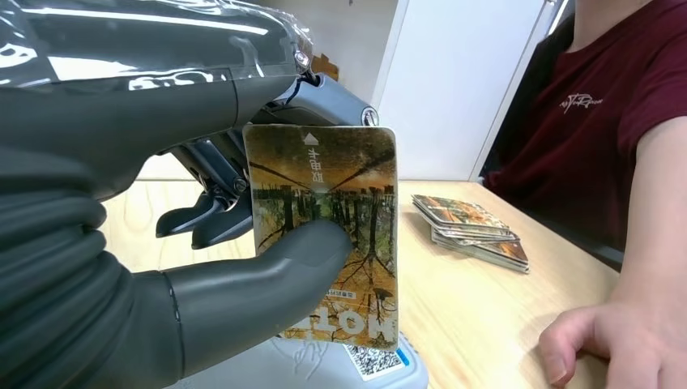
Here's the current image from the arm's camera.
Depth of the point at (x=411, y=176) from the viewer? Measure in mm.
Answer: about 429 mm
